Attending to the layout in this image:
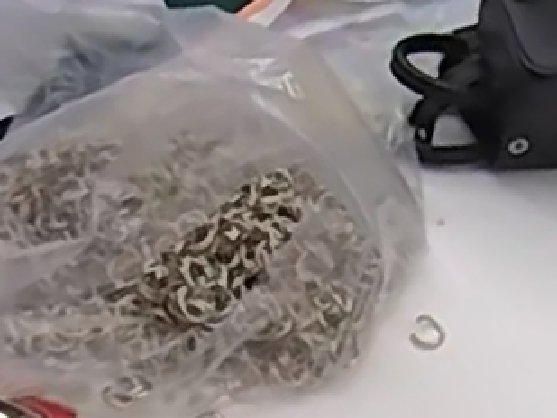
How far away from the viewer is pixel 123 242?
436 mm

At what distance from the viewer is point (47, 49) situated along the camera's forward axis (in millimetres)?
521

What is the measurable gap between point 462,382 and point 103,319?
0.13 m

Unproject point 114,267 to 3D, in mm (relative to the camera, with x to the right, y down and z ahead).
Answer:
(-59, 22, 433)

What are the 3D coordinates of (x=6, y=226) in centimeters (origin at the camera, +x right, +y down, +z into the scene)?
(-10.2, 0.7, 45.3)

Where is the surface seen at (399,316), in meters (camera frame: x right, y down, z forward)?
(0.045, 0.040, 0.430)

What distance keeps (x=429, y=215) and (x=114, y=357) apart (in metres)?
0.14

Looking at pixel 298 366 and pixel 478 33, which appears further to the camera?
pixel 478 33

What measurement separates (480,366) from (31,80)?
0.786 ft

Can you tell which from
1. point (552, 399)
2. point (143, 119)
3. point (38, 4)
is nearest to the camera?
point (552, 399)

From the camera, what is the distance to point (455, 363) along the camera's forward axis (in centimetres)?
42.2

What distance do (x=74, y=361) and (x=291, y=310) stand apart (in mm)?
78

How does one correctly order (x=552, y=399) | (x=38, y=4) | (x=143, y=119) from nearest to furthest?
(x=552, y=399), (x=143, y=119), (x=38, y=4)

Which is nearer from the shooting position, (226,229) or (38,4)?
(226,229)

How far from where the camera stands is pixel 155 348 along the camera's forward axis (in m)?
0.41

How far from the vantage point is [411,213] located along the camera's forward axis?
0.47 metres

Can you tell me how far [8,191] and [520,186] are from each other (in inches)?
8.17

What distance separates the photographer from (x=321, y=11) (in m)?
0.56

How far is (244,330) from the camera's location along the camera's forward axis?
41.1cm

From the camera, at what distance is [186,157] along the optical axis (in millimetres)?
462

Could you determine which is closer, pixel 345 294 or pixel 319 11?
pixel 345 294

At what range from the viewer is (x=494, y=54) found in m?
0.48

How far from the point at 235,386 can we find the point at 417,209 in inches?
4.43
